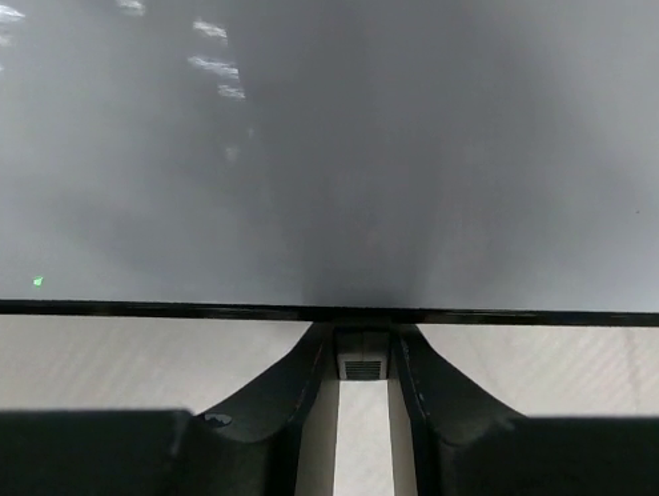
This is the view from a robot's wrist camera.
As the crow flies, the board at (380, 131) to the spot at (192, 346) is 8.5cm.
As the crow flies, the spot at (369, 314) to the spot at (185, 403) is 6.5cm.
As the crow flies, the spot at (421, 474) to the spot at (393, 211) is 10.9cm.
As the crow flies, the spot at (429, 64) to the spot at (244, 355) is 10.0cm.
